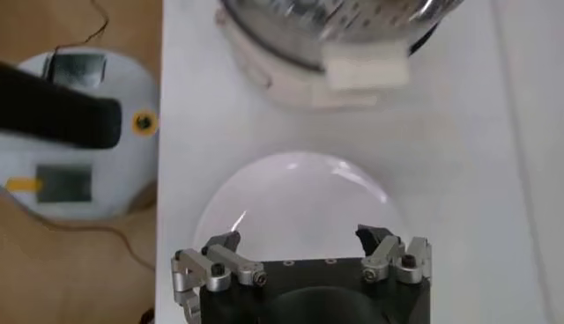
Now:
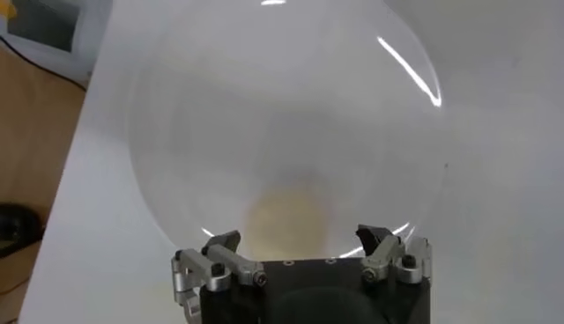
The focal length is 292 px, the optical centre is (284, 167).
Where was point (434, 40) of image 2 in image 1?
[371, 160]
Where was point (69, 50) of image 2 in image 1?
[89, 200]
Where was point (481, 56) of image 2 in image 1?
[407, 159]
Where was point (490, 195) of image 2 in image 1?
[448, 254]
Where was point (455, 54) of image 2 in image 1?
[389, 164]
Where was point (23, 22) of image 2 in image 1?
[48, 190]
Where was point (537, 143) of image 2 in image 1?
[466, 205]
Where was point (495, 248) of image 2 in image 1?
[465, 291]
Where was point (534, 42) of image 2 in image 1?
[439, 137]
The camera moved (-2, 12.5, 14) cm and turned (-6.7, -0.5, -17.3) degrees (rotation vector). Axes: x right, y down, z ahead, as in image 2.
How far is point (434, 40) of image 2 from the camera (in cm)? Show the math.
In image 1: (371, 160)
Lens distortion: small
With the camera's turn undone = (371, 160) rotated by (6.7, 0.5, 17.3) degrees = (377, 153)
Parallax in y = 153 − 40 = 113 px
Pixels from centre = 153 − 167 = -14 px
Depth = (focal length × move down − pixels from centre × move ahead) / parallax = (292 × 12.5 − (-14) × 14) / 113 = (3650 − (-196)) / 113 = 3846 / 113 = 34.0 cm
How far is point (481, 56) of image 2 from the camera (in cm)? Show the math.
In image 1: (407, 159)
Lens distortion: small
With the camera's turn undone = (407, 159) rotated by (6.7, 0.5, 17.3) degrees = (412, 163)
Parallax in y = 163 − 56 = 107 px
Pixels from centre = 163 − 167 = -4 px
Depth = (focal length × move down − pixels from centre × move ahead) / parallax = (292 × 12.5 − (-4) × 14) / 107 = (3650 − (-56)) / 107 = 3706 / 107 = 34.6 cm
